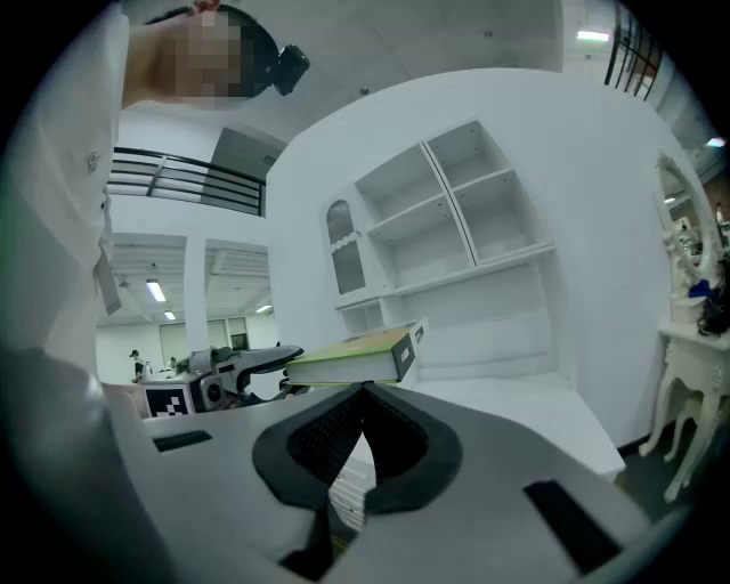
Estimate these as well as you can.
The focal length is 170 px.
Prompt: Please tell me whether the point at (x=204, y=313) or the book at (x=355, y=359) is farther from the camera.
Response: The point at (x=204, y=313).

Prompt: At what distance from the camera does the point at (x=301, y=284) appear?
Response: 158.6 centimetres.

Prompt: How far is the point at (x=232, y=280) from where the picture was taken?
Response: 297.9 centimetres.

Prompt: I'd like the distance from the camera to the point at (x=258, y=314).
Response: 572.0 centimetres.

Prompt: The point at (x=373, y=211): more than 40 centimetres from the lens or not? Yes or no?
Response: Yes.

